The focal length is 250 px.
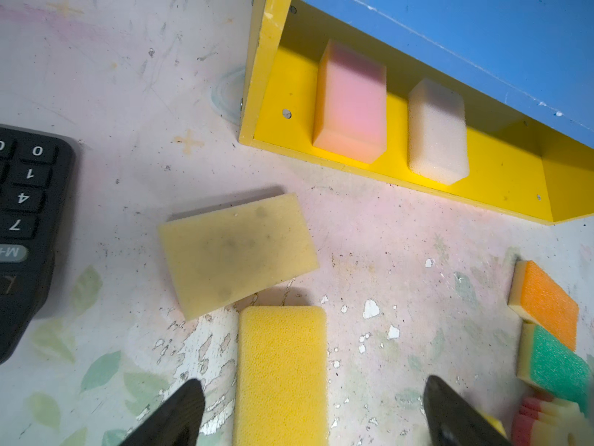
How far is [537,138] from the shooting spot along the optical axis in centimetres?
41.9

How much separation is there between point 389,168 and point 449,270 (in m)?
0.142

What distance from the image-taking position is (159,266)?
7.95 inches

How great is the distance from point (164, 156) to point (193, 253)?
88 millimetres

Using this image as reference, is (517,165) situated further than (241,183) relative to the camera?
Yes

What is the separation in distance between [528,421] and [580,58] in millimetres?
356

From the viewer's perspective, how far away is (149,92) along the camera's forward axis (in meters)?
0.236

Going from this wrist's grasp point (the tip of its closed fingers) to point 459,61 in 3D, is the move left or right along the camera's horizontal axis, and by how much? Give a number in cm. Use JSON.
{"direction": "right", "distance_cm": 9.6}

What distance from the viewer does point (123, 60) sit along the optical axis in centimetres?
23.6

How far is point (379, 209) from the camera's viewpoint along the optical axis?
0.287 m

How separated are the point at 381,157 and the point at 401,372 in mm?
219

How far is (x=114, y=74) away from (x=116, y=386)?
23.0 cm

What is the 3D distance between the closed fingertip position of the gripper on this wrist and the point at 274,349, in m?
0.105

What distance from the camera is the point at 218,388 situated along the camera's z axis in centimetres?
19.2

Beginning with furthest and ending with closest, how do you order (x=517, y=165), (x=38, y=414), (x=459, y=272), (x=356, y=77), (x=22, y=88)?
(x=517, y=165)
(x=459, y=272)
(x=356, y=77)
(x=22, y=88)
(x=38, y=414)

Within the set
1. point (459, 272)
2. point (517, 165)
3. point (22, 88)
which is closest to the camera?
point (22, 88)

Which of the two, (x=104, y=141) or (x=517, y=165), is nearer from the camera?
(x=104, y=141)

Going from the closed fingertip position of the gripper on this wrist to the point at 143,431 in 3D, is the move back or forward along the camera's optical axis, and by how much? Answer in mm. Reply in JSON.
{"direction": "back", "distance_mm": 21}

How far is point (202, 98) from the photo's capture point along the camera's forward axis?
0.820ft

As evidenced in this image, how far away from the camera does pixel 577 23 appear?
0.769 feet

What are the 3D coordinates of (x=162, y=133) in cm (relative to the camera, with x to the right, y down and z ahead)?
(-11.5, -7.1, 23.0)

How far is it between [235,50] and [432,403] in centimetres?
31.5

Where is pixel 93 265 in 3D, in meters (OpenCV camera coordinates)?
(-0.147, 0.029, 0.189)

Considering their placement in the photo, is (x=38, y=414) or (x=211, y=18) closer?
(x=38, y=414)

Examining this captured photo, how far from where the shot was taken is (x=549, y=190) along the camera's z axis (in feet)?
1.292

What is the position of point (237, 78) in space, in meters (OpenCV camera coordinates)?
(-0.059, -0.134, 0.268)

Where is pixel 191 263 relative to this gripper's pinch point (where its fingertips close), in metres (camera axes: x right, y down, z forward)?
(-0.083, -0.029, 0.100)
